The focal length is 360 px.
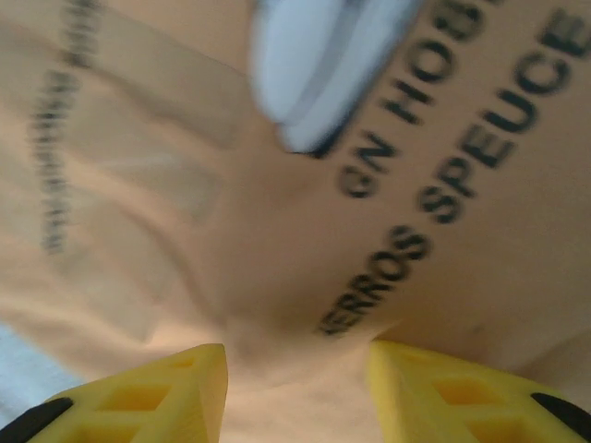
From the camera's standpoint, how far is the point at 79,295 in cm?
12.6

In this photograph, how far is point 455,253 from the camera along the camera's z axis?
0.07 meters

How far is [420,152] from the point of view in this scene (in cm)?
6.9

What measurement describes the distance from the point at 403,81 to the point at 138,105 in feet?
0.20

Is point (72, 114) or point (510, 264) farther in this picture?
point (72, 114)

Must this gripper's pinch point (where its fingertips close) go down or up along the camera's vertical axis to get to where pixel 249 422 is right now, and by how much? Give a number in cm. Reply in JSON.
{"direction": "down", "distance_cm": 3.1}

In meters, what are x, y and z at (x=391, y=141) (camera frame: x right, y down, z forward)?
(0.018, -0.016, 0.070)

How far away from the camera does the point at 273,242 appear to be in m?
0.09

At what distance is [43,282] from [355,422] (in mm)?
119

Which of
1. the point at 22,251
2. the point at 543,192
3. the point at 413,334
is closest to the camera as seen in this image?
the point at 543,192

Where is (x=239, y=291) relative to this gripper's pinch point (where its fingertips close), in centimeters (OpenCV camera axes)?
(-1.7, -1.7, 0.5)

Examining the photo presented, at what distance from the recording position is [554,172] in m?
0.06

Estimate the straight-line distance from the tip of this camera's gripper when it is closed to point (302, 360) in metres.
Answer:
0.007

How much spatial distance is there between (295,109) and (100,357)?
0.404 ft

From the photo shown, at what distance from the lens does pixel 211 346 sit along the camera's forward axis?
0.285 ft

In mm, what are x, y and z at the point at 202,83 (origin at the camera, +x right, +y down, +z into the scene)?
(-21, -31, 80)

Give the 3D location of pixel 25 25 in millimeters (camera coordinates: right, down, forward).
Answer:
(-69, -50, 91)

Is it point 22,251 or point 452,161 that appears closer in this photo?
point 452,161

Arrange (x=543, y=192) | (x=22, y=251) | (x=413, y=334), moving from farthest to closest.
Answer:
(x=22, y=251) → (x=413, y=334) → (x=543, y=192)

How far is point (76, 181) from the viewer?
0.346 ft

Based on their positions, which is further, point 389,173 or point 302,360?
point 302,360

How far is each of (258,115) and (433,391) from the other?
0.07m

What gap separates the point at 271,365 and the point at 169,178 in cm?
6.0

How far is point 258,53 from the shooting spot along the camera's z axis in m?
0.07

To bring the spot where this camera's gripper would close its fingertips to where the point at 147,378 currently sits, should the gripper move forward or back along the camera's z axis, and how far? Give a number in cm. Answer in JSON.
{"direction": "back", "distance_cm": 2.1}

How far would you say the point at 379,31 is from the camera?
0.209 ft
